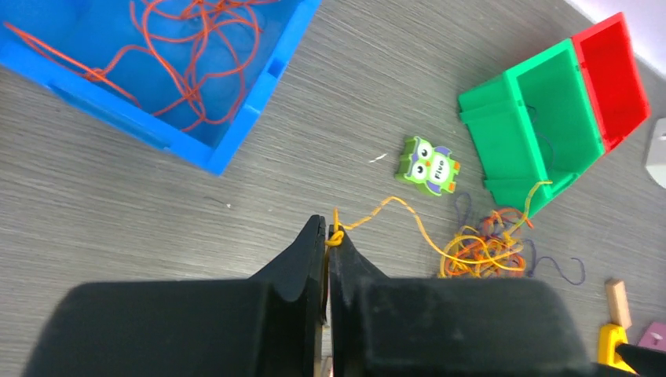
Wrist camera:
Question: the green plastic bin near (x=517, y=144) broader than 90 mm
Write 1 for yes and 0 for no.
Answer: 1

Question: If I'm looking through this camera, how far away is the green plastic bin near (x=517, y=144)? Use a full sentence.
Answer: Relative to the camera, the green plastic bin near (x=517, y=144) sits at a depth of 361 mm.

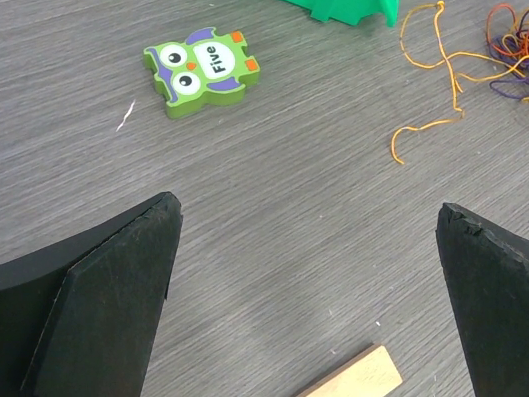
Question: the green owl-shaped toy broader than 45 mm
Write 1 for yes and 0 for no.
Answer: 1

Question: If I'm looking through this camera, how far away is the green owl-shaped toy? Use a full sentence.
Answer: Relative to the camera, the green owl-shaped toy sits at a depth of 294 mm.

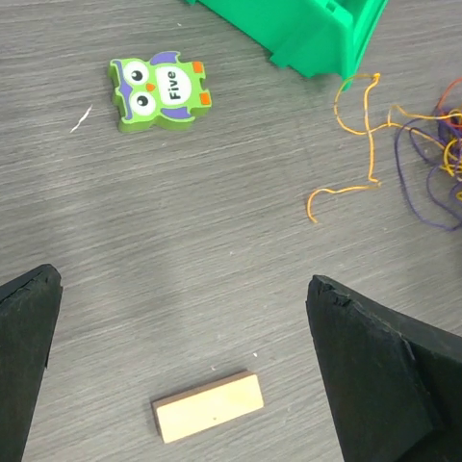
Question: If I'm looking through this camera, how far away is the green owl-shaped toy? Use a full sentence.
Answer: Relative to the camera, the green owl-shaped toy sits at a depth of 298 mm.

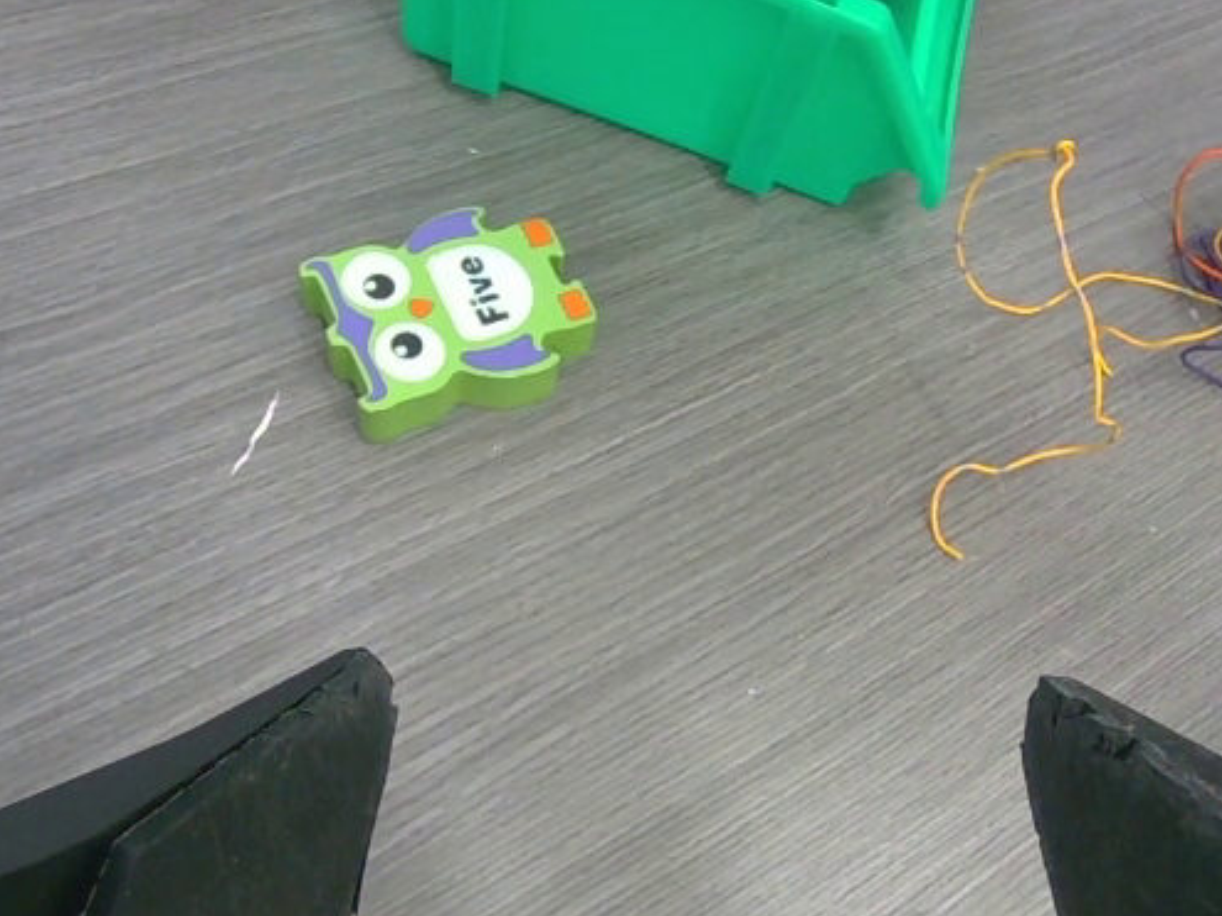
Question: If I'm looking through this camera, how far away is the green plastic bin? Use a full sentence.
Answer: Relative to the camera, the green plastic bin sits at a depth of 296 mm.

